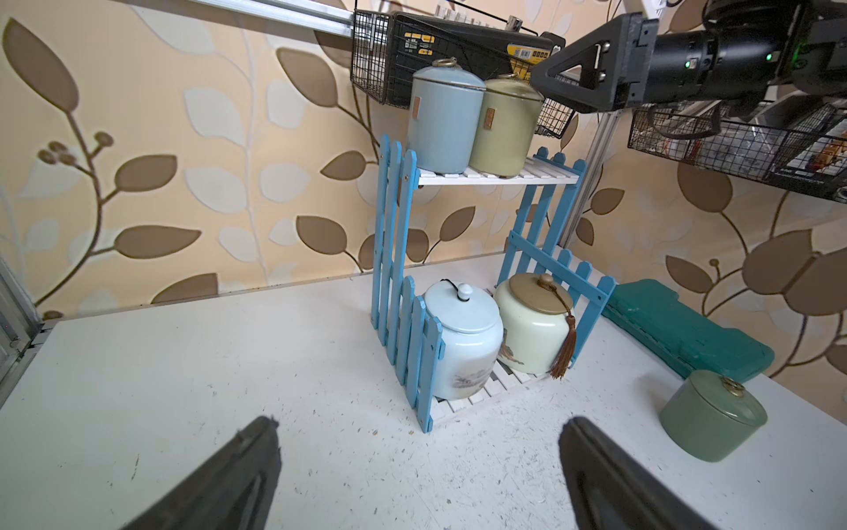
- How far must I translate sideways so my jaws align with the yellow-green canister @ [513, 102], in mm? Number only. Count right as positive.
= 101
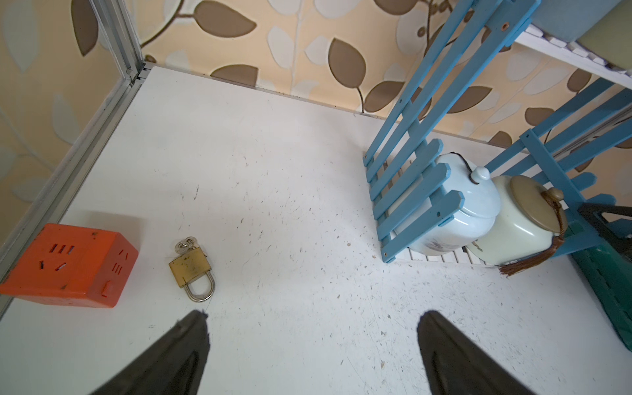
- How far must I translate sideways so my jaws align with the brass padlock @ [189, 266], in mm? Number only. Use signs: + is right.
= -149
